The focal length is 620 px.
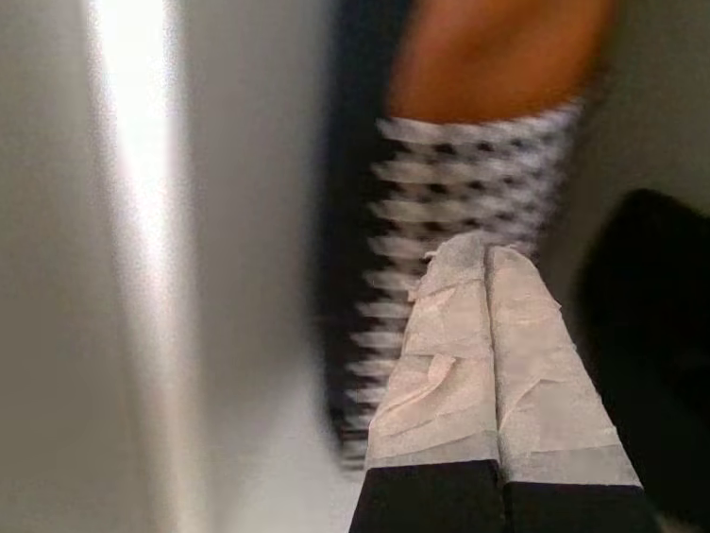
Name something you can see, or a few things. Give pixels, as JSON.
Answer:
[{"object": "black-and-white houndstooth bag", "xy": [466, 173]}]

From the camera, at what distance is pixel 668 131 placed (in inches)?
22.72

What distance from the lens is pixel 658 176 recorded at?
0.596 m

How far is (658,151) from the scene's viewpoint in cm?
58.6

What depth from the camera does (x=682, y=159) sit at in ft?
1.927
